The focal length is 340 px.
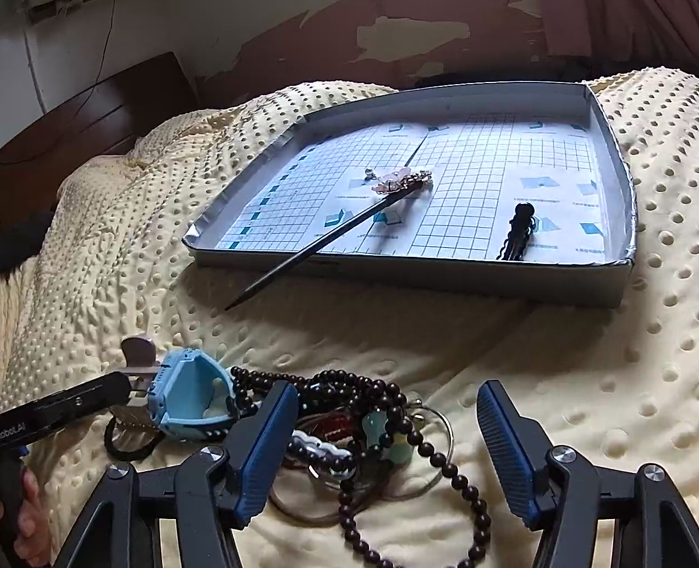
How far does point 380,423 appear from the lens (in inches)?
4.83

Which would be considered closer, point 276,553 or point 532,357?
point 276,553

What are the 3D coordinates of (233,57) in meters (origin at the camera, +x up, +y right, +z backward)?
(0.971, -0.521, -1.155)

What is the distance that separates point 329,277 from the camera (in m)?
0.213

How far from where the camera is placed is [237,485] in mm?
69

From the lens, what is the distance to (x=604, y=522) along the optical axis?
0.214 feet

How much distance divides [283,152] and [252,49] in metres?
1.121

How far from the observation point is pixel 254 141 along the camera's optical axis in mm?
438

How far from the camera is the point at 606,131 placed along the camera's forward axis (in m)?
0.175

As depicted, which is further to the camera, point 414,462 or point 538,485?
point 414,462

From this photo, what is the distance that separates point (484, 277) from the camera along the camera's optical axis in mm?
147

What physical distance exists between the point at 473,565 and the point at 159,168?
2.263 feet

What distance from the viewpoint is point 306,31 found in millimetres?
982

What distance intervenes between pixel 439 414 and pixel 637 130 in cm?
30.3

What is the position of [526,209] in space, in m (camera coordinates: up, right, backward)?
(0.046, 0.104, -0.179)

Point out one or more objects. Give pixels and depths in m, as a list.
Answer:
- tray (619,279): 0.112 m

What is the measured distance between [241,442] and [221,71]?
1.613m

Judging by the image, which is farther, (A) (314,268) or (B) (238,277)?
(B) (238,277)
